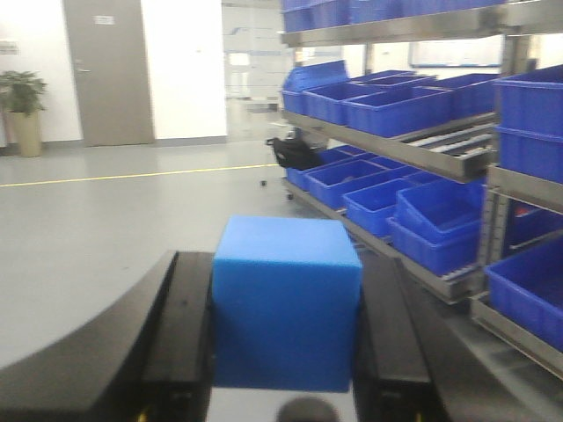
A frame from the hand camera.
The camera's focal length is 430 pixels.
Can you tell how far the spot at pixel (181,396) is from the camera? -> 7.5 centimetres
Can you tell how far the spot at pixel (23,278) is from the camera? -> 234.5 centimetres
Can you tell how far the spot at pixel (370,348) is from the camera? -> 8.2 centimetres
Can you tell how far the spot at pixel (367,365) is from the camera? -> 8.1 centimetres
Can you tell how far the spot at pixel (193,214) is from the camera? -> 318.3 centimetres
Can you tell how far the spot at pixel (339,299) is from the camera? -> 9.5 centimetres
